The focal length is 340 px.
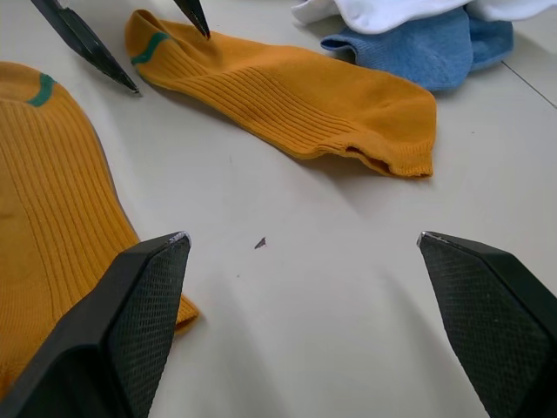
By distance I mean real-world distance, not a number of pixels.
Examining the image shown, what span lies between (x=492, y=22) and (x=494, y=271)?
237 mm

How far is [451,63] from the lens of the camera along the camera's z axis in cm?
21.6

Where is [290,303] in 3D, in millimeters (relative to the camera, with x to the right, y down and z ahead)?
(5, 41, 146)

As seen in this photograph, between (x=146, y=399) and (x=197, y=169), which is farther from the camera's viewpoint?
(x=197, y=169)

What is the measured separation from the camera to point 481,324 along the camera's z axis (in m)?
0.072

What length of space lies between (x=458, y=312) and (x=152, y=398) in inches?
2.88

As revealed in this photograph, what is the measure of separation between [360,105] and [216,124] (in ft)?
0.285

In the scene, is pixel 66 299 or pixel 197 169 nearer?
pixel 66 299

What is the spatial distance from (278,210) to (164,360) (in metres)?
0.099

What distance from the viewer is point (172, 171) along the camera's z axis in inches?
6.98

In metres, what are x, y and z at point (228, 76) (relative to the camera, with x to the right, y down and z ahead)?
(-0.029, -0.077, 0.200)

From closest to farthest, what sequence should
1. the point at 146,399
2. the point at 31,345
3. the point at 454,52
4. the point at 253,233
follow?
the point at 146,399
the point at 31,345
the point at 253,233
the point at 454,52

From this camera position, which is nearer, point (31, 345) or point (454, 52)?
point (31, 345)

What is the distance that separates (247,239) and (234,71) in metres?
0.105

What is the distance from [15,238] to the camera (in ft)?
0.478

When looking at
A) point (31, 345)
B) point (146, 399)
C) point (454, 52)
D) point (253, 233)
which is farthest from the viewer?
point (454, 52)

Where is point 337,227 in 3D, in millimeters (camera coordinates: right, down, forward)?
(29, 10, 166)

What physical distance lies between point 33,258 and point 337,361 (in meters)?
0.133

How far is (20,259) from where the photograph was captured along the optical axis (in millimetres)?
140

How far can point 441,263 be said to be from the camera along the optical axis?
0.299 feet

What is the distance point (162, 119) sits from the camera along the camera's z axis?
19.6cm

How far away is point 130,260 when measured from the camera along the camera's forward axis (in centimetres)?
7.4

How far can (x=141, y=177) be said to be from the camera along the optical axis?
173 mm
